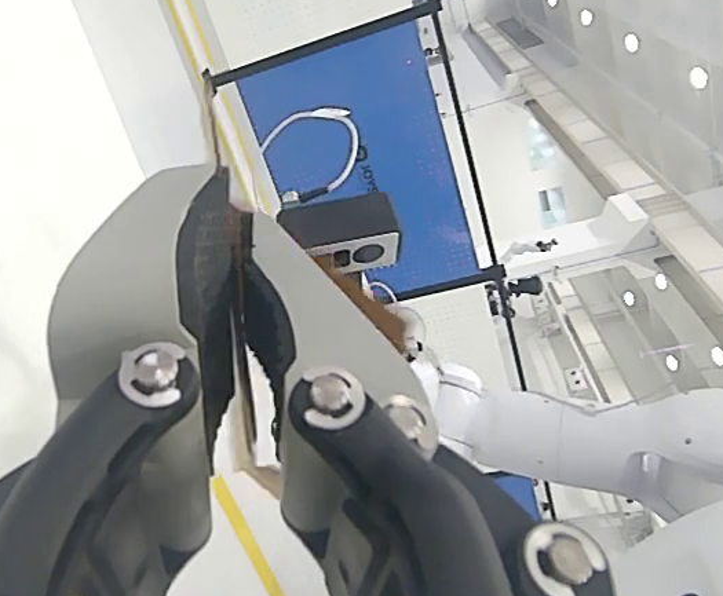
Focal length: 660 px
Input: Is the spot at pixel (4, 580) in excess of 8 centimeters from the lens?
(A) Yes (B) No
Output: (B)
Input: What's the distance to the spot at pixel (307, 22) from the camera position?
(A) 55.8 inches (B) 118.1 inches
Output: (B)
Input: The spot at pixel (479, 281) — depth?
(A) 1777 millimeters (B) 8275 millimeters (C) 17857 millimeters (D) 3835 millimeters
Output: (D)
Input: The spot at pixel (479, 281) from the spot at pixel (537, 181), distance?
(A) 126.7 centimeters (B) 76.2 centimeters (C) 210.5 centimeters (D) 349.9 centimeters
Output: (D)
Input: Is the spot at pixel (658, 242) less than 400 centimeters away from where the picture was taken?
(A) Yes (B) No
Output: (B)
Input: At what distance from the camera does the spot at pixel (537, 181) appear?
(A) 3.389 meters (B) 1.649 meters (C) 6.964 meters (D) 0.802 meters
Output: (C)
